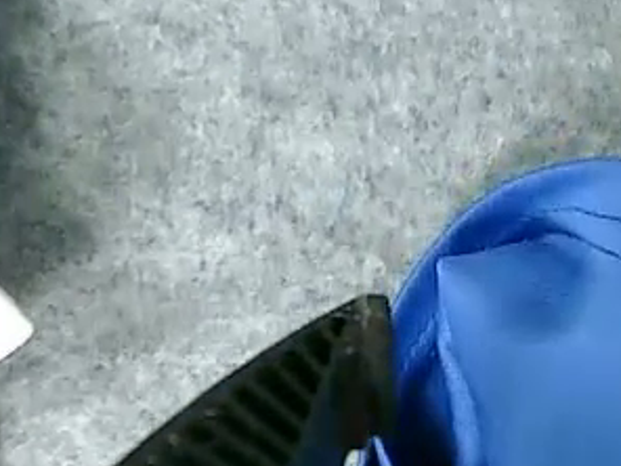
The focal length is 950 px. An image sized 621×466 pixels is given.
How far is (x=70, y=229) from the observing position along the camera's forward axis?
20.4cm

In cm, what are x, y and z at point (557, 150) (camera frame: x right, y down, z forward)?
(4.9, -1.6, 18.7)

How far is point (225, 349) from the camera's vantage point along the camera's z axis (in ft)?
0.684

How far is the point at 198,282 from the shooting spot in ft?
0.673

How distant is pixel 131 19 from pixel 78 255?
50mm

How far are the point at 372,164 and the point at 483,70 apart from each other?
3.0cm

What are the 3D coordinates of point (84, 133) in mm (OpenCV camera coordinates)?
(-45, -20, 197)

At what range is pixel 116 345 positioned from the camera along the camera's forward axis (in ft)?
0.693

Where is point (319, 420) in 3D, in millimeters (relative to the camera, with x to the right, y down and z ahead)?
(1, 21, 112)

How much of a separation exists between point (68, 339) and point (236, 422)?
0.370 ft

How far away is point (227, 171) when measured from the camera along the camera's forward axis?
0.647ft

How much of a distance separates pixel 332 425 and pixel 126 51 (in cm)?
10.2

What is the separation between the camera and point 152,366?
212 mm

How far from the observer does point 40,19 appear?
191mm

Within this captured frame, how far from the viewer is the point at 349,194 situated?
19.6 centimetres

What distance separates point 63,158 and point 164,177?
2.0cm

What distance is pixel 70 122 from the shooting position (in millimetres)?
197

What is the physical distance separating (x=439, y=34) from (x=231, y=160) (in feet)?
0.161
